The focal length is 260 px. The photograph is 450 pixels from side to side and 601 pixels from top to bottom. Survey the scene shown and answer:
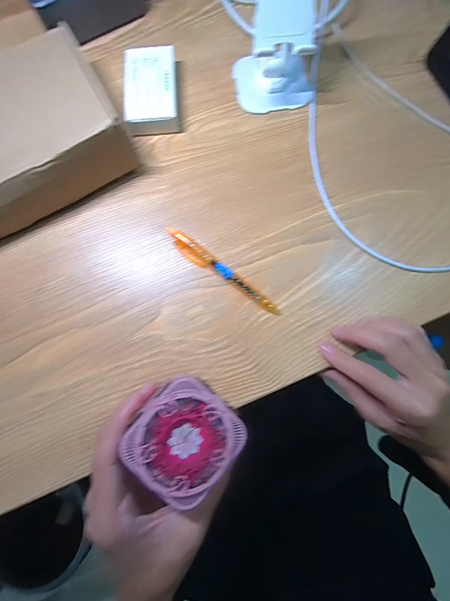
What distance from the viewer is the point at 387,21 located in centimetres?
34.6

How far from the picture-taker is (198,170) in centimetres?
30.2

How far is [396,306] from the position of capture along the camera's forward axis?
0.863ft

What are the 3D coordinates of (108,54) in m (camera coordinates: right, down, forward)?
(-0.149, -0.314, 0.337)

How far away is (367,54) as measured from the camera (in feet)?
1.087

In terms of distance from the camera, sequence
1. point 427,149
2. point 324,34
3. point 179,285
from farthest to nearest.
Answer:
1. point 324,34
2. point 427,149
3. point 179,285

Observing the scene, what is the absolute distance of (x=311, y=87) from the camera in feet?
1.051

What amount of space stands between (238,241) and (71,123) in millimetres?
229

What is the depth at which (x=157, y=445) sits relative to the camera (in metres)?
0.172

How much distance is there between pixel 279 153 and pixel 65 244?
0.845 feet

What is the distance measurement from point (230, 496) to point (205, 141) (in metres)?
0.523

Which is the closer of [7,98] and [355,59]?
[7,98]

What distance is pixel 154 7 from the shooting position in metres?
0.358

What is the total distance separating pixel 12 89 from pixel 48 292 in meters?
0.228

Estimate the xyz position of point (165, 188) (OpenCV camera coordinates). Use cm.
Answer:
(-6.7, -12.5, 29.7)

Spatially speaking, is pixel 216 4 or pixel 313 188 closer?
pixel 313 188

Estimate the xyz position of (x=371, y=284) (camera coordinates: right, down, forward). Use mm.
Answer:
(150, -17, 270)

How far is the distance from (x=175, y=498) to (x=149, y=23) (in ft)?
1.751

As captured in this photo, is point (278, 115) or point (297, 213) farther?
point (278, 115)

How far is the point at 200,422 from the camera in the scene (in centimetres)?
18.0

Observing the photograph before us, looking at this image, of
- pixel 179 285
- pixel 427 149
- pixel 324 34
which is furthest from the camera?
pixel 324 34

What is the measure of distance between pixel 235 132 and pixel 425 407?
0.333 metres

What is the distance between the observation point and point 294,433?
46.7 cm
